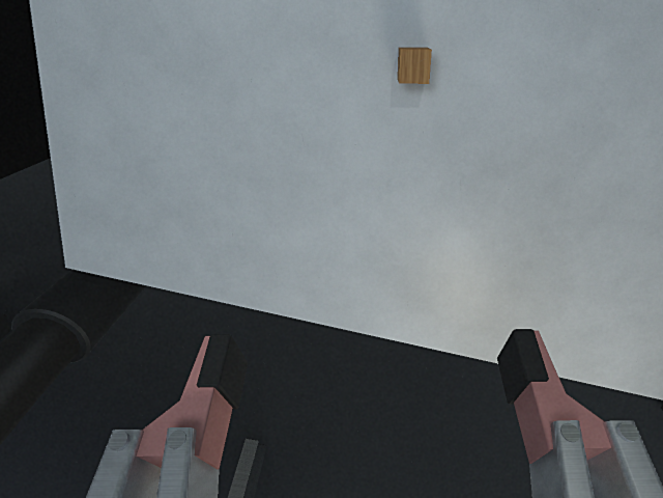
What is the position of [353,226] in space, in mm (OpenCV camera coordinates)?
(25, -24, 413)

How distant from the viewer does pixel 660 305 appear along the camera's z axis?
42.6 centimetres

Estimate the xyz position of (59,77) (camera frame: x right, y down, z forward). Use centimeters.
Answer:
(-23.7, -15.1, 36.7)

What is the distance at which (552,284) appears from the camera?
1.398 feet

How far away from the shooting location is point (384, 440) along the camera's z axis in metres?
2.066

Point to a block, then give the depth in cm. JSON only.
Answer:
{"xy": [413, 65], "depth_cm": 30.3}

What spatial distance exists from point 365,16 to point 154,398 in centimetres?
214.8

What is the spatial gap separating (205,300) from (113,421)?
3.412 feet

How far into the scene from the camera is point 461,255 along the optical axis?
0.418 meters

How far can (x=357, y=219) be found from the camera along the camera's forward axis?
408 millimetres

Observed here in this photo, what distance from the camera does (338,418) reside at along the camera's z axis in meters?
2.000

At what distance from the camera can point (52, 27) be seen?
1.137 ft

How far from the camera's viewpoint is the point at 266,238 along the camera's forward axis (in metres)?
0.431

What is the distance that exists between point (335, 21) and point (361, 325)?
33.0 centimetres

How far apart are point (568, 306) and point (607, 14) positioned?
30.7cm
